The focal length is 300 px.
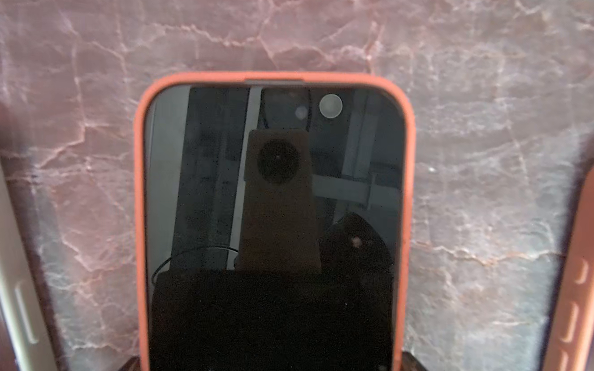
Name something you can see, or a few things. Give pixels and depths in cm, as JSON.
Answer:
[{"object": "flat phone", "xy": [272, 256], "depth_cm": 8.4}]

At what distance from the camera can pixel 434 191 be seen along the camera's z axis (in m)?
0.096

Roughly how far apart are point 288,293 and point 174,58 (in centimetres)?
7.2

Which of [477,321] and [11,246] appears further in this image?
[477,321]

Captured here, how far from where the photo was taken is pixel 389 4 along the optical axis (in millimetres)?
92

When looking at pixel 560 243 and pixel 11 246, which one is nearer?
pixel 11 246

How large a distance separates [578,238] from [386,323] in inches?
2.49

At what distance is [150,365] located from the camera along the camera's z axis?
8.2cm

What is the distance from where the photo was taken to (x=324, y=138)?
84 mm

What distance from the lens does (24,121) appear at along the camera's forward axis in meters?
0.084

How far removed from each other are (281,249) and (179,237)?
0.029 meters

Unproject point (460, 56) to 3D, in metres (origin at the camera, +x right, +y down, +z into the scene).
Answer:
(0.048, -0.035, 0.095)

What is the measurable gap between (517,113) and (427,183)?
0.032m

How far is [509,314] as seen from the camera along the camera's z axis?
0.330 ft

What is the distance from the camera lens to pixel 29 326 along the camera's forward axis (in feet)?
0.262

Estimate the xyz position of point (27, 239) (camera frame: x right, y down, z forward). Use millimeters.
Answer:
(-84, 16, 86)

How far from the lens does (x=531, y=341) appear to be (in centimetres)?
10.2
